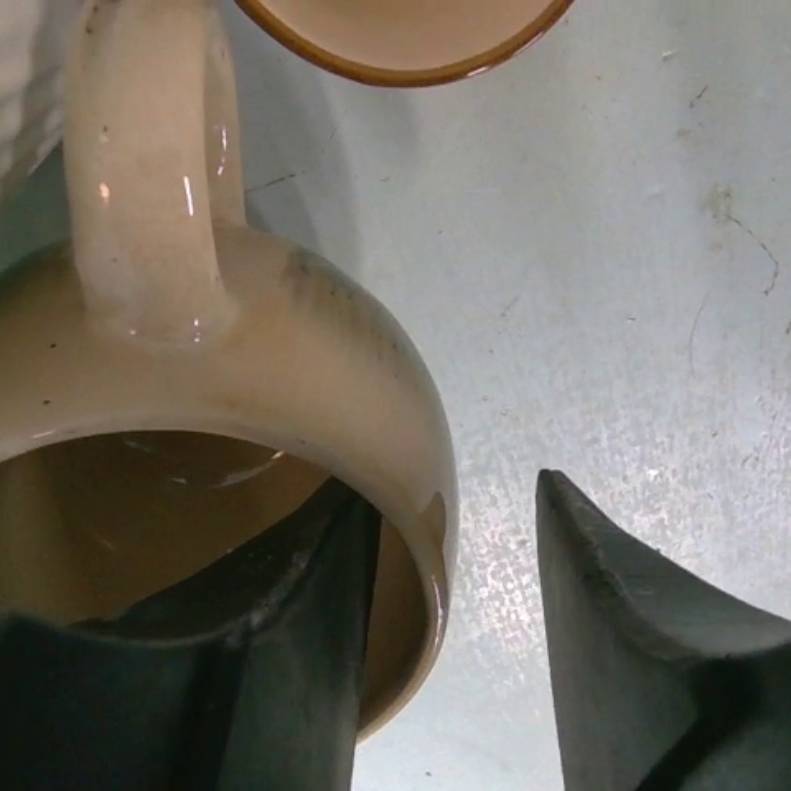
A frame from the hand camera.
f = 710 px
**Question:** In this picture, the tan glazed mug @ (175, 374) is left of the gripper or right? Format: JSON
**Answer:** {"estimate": "left"}

